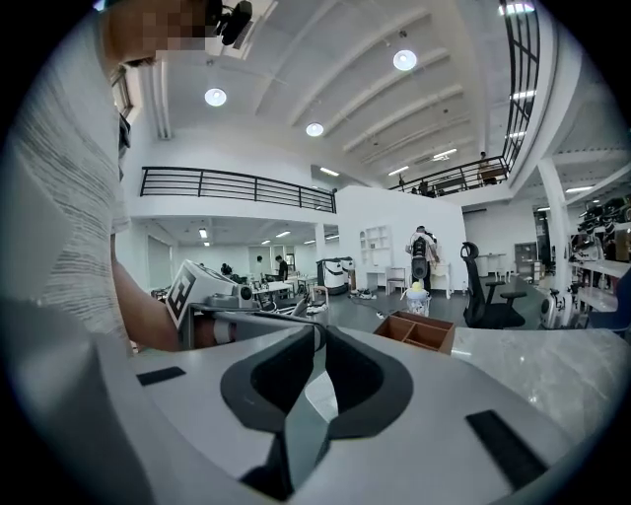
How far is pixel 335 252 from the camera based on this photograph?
5571 mm

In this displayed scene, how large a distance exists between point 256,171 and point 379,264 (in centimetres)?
451.1

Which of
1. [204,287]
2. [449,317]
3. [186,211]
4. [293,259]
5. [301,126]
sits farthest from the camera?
[293,259]

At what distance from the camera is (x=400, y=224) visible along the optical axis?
365.0 cm

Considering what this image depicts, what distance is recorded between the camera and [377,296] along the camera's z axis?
3.63 m

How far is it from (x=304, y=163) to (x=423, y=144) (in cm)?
480.2

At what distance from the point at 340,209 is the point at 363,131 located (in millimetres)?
3244

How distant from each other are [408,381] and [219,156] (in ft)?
16.62

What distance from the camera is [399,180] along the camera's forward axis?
16.734ft

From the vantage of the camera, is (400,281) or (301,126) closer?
(400,281)

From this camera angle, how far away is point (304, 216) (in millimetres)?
4491

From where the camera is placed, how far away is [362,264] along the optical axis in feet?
14.62

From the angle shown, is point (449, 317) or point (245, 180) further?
point (245, 180)

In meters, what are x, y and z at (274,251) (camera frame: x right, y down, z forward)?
(-1.998, -0.124, 6.463)

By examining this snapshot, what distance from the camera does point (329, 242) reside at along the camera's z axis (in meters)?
5.82

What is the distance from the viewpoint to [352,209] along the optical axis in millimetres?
4723

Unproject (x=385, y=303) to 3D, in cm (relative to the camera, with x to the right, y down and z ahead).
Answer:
(145.9, 110.1, 305.5)
